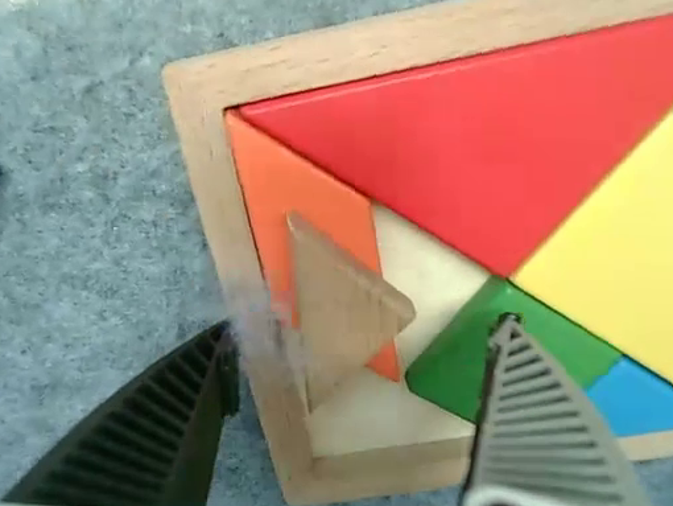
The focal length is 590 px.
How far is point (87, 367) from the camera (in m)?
0.156
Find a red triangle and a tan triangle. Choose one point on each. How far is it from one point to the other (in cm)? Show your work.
Red triangle: pixel (483, 148), depth ≈ 11.9 cm
Tan triangle: pixel (351, 311), depth ≈ 12.5 cm
Offset in the image plane ≈ 4.2 cm
Depth offset = 12.5 - 11.9 = 0.6 cm
Total distance = √(offset in the image plane² + depth offset²) = √(4.2² + 0.6²) = 4.2 cm
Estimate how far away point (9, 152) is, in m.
0.132
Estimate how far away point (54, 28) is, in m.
0.120
